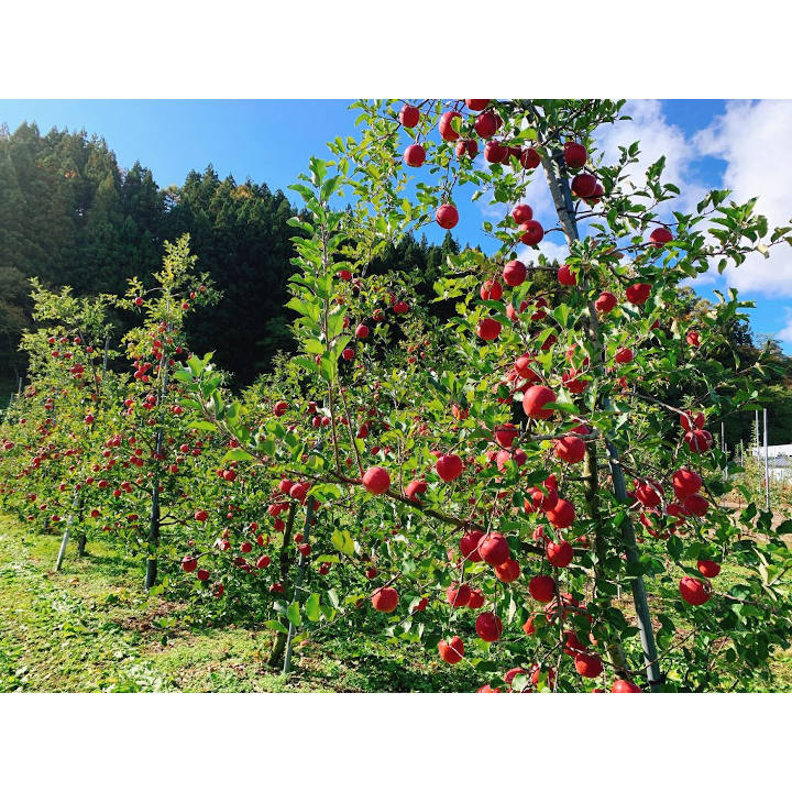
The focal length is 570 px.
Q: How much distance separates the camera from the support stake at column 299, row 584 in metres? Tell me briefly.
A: The support stake at column 299, row 584 lies at roughly 2.91 meters from the camera.
